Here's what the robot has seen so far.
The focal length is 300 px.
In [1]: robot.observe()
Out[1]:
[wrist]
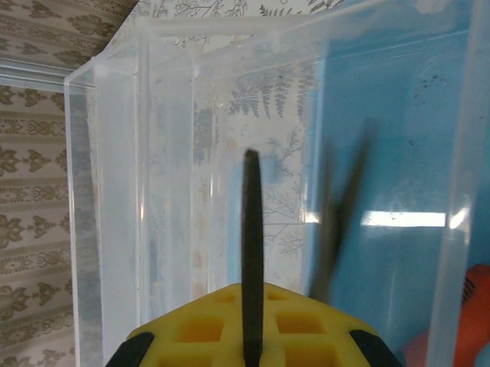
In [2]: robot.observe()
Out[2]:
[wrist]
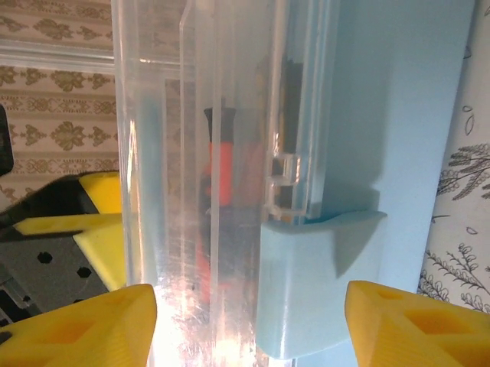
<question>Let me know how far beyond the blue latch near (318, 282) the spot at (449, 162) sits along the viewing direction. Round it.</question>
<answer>Around 3 cm, I think.</answer>
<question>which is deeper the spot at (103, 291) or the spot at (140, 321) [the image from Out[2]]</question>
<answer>Farther: the spot at (103, 291)</answer>
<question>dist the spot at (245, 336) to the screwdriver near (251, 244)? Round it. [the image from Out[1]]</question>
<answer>Best guess: 2 cm.</answer>
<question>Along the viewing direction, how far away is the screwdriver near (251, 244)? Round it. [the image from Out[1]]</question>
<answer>Depth: 6 cm.</answer>
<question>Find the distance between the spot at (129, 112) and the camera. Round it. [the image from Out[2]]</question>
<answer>About 9 cm from the camera.</answer>
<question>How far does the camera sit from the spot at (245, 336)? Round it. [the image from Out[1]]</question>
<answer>About 6 cm from the camera.</answer>
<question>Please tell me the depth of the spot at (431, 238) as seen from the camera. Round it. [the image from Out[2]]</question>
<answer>It's roughly 14 cm from the lens.</answer>
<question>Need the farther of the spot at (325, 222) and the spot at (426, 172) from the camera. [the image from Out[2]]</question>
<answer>The spot at (426, 172), by depth.</answer>
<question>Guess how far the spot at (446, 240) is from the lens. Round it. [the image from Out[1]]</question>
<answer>About 15 cm.</answer>
